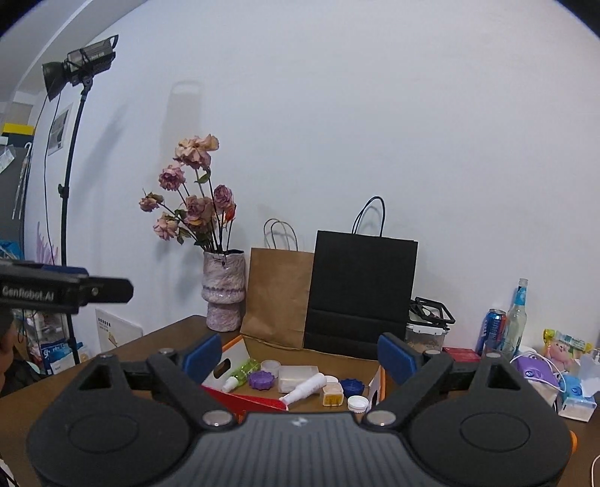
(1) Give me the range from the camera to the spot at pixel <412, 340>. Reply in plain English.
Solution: From the viewpoint of this photo, the spot at pixel <412, 340> is 64.9 centimeters away.
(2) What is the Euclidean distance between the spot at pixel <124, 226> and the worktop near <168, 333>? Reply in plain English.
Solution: The distance separating the spot at pixel <124, 226> and the worktop near <168, 333> is roughly 62.8 centimeters.
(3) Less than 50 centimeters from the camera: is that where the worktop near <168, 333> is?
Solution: no
